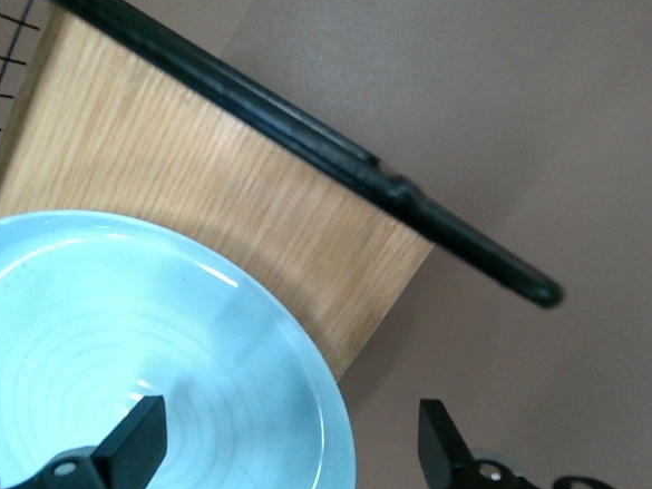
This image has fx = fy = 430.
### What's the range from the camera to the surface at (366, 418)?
34.0 cm

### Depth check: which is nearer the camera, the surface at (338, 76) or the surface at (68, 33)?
The surface at (68, 33)

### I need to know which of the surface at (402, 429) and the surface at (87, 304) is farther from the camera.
The surface at (402, 429)

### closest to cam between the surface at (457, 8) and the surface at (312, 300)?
The surface at (312, 300)

